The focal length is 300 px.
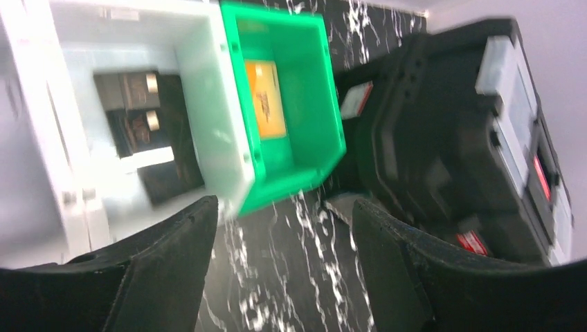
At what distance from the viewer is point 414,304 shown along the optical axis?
0.263ft

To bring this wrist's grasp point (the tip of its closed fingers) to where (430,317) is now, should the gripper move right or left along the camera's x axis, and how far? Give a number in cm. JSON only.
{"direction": "right", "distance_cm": 3.7}

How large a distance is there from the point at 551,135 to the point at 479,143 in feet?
1.454

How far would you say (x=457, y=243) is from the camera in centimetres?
38.5

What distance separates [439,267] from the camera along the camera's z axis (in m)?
0.068

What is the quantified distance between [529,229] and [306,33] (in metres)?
0.323

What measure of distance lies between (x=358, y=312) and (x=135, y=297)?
45.1cm

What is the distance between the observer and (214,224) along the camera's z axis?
0.501ft

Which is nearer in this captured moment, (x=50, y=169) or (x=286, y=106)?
(x=50, y=169)

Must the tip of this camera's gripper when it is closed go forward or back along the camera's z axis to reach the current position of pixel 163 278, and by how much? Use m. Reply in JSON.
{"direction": "back", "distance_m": 0.060}

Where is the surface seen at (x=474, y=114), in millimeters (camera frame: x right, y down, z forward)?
(163, -48, 259)

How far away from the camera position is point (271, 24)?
282 mm

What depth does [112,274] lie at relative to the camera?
63 mm

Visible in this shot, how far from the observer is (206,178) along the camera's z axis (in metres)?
0.295

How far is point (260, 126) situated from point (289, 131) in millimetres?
45

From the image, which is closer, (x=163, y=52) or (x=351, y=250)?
(x=163, y=52)

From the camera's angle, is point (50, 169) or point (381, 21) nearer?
point (50, 169)

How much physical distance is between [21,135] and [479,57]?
39.5cm

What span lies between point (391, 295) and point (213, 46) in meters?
0.217

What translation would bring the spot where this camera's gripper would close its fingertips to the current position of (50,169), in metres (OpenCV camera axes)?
(-0.133, -0.017, 0.019)

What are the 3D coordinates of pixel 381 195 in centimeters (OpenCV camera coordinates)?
(10.4, 2.9, 33.3)

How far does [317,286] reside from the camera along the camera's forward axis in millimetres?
402

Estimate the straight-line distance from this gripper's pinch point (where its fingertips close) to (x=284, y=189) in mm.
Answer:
166

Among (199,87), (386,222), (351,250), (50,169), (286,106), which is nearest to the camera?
(386,222)

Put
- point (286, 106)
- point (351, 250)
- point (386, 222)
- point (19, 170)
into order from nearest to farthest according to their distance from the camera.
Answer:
point (386, 222), point (19, 170), point (286, 106), point (351, 250)

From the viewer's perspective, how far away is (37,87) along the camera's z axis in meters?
0.164

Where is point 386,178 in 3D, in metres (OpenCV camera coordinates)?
(0.102, 0.009, 0.310)
